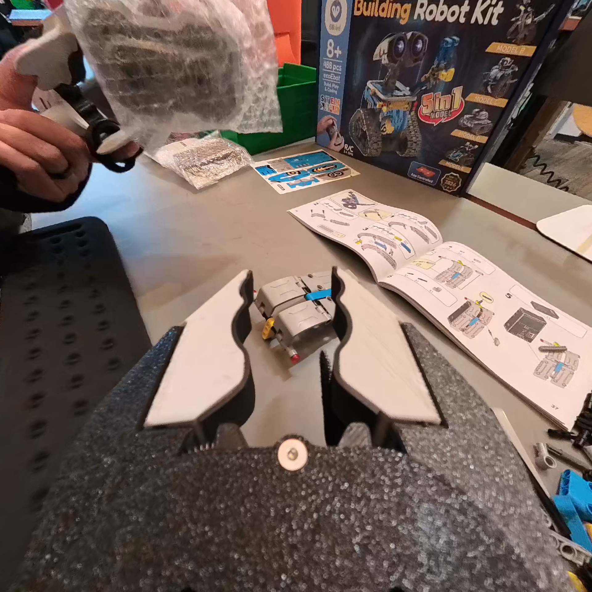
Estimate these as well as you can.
Question: Please compute the straight-line distance between the spot at 229,325 and the spot at 150,252. Measure in inches.
Answer: 10.6

Question: Distance from camera: which is greater, the spot at 303,94 or the spot at 214,183?
Answer: spot at 303,94

Question: Please determine how far apart the spot at 214,183 and the spot at 303,94 are. Measure in inches.
Answer: 10.3

Question: Tell me how far into the scene the spot at 150,252 sits, measured from the camera. Measure in inches.
Answer: 11.9

Question: depth from camera for the spot at 374,203
Measure in inches.
Answer: 15.1

Question: Looking at this photo, would you say the spot at 297,209 is nearer to the camera than the spot at 61,278?
Answer: no

